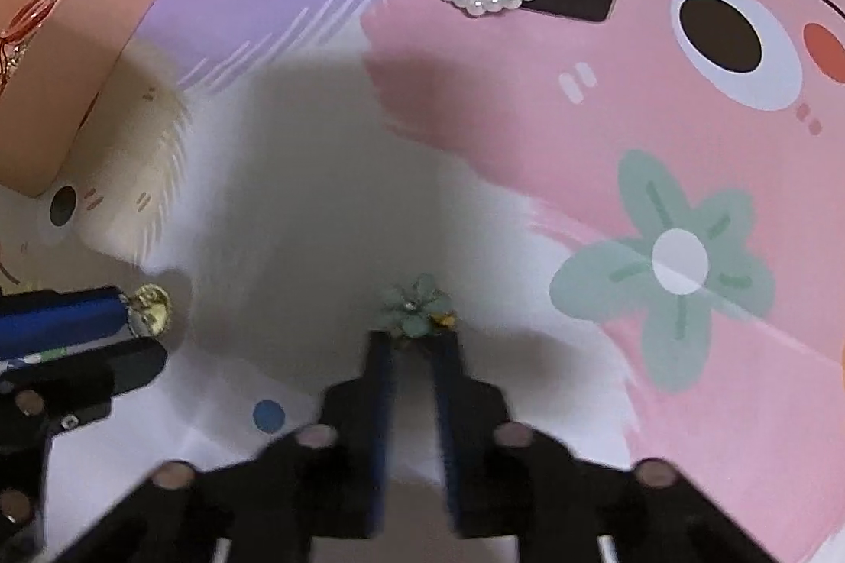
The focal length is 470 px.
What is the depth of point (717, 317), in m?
0.121
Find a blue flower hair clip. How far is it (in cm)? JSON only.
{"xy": [416, 312], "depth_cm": 12.9}
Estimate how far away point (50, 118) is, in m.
0.150
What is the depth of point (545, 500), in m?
0.061
